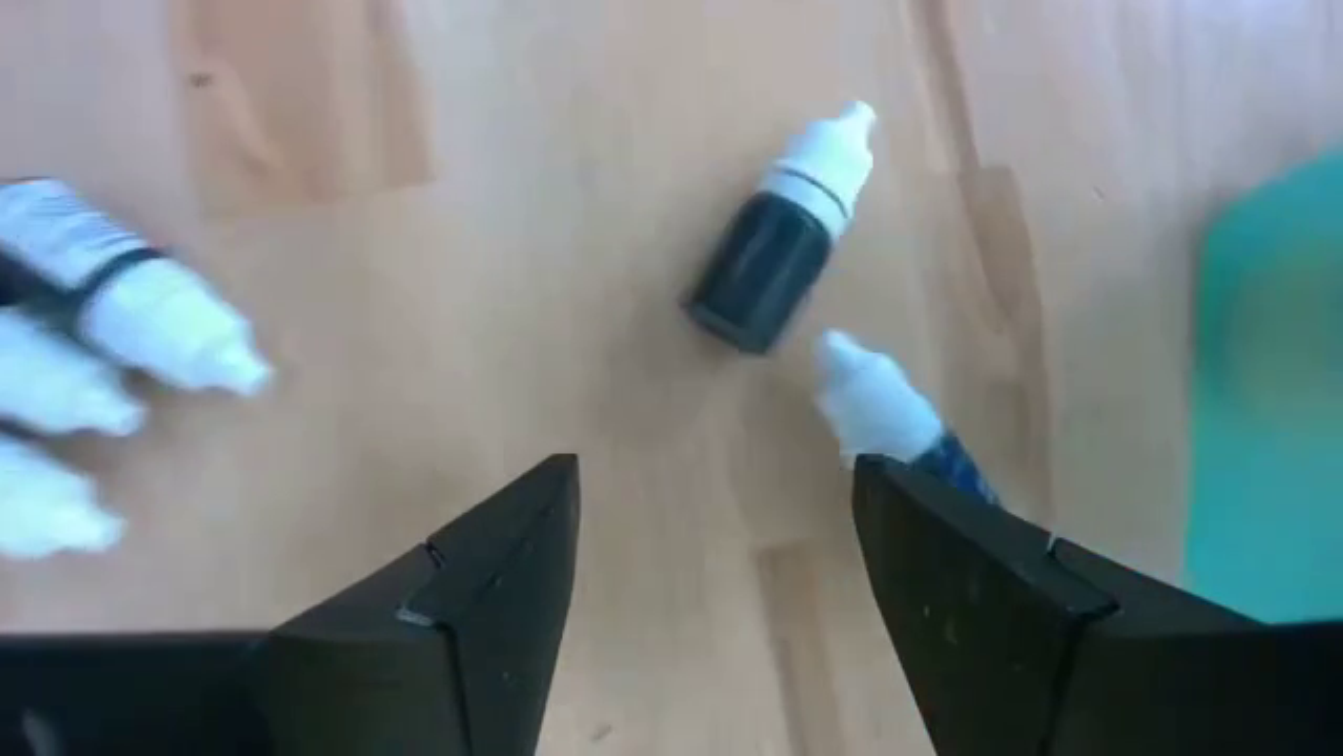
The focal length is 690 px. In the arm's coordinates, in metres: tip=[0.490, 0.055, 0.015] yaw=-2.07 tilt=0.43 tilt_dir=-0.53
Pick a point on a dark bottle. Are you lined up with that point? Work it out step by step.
Dark bottle: at (777, 232)
Where the gripper would land: (723, 482)
Offset right in the picture ≈ 0.007 m
Offset up in the picture ≈ 0.043 m
Picture right, in the arm's axes = (cos(yaw), sin(yaw)) = (cos(-2.07), sin(-2.07)) = (-0.479, -0.878)
Picture up, in the arm's axes = (-sin(yaw), cos(yaw)) = (0.878, -0.479)
Move = offset right · picture right + offset up · picture up = 0.007 · (-0.479, -0.878) + 0.043 · (0.878, -0.479) = (0.034, -0.027) m
Goal = tip + move = (0.490, 0.055) + (0.034, -0.027) = (0.524, 0.028) m
Length of the move = √(0.034² + (-0.027)²) = 0.043 m
Lined up (within 0.02 m)? 0.043 ≥ 0.02, so no
